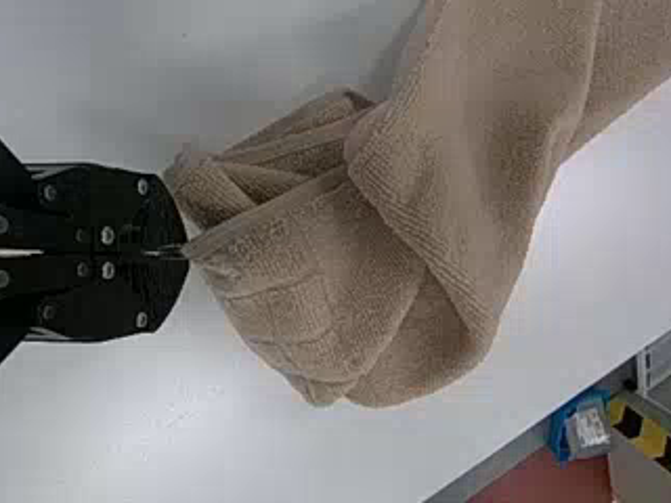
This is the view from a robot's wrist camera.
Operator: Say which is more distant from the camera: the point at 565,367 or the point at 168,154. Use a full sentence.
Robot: Comparing the point at 168,154 and the point at 565,367, the more distant object is the point at 565,367.
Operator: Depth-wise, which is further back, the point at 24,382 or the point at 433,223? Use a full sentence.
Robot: As for the point at 24,382 and the point at 433,223, the farther away is the point at 24,382.
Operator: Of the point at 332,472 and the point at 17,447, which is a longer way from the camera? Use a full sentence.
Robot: Of the two, the point at 332,472 and the point at 17,447, the farther is the point at 332,472.
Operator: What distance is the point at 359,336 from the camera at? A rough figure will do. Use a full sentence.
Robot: The range from the camera to the point at 359,336 is 223 millimeters.
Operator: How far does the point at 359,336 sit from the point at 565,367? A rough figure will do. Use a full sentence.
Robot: Measured in 3D, the distance from the point at 565,367 to the point at 359,336 is 282 millimeters.
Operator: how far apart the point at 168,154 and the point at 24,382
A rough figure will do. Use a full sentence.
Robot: Going straight from the point at 168,154 to the point at 24,382 covers 151 millimeters.
